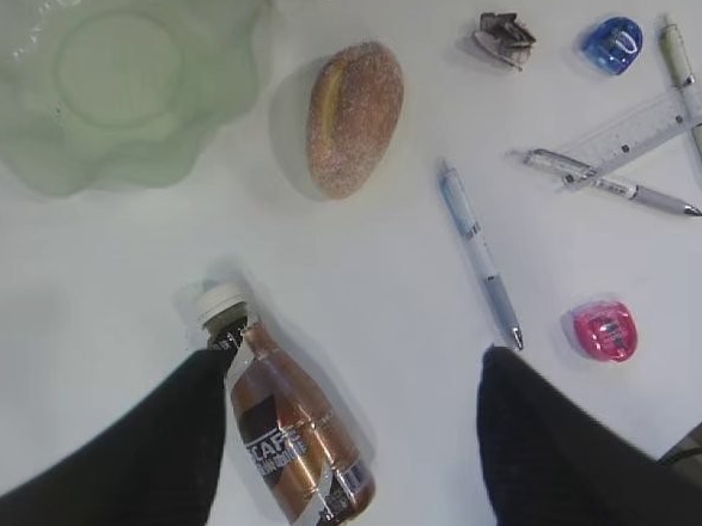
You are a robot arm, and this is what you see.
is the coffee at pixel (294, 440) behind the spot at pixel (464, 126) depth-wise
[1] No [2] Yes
[1] No
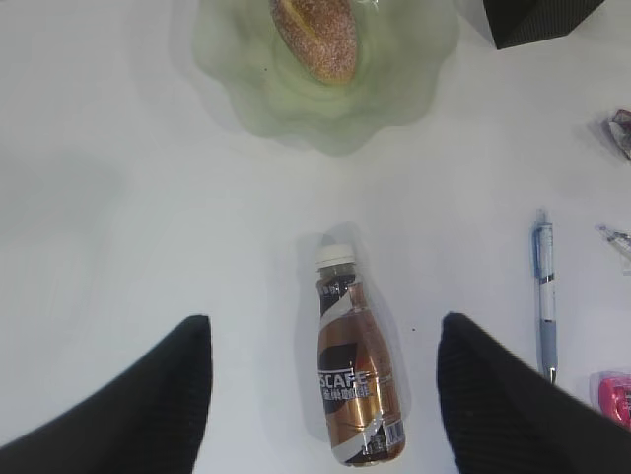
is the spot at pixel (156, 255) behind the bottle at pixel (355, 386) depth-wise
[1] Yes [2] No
[1] Yes
